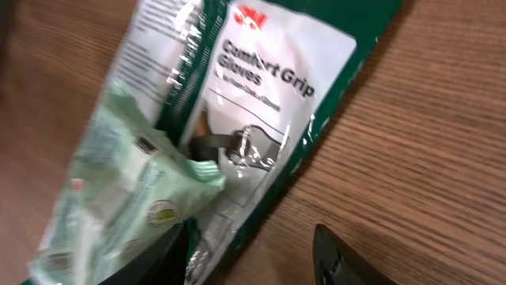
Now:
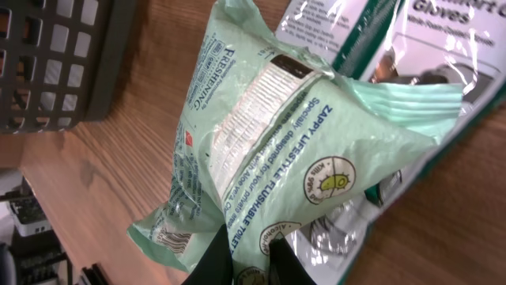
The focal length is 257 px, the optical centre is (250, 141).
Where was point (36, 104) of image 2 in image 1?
out of view
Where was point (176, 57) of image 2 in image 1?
[36, 105]
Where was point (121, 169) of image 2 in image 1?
out of view
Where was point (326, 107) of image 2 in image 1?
moved
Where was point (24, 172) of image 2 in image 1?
out of view
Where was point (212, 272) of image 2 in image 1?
on the gripper
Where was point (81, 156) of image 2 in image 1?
out of view
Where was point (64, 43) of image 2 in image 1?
out of view
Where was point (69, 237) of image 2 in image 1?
out of view
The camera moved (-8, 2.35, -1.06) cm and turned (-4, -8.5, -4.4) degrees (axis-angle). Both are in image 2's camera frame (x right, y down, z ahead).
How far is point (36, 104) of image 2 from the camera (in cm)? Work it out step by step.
Match in image 1: out of view, so can't triangulate
Estimated depth ≈ 27.4 cm
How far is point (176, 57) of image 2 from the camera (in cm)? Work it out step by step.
Match in image 1: (36, 105)
Lens distortion: small
With the camera's turn undone = (36, 105) rotated by (4, 8.5, 4.4) degrees = (95, 78)
Disparity in x = 95 - 176 = -81 px
Pixels from centre = 95 - 250 = -155 px
Depth = (focal length × move right - pixels from centre × move ahead) / disparity = (257 × (-8) - (-155) × (-1.06)) / (-81) = (-2056 - 164.3) / (-81) = -2220.3 / (-81) = 27.4 cm
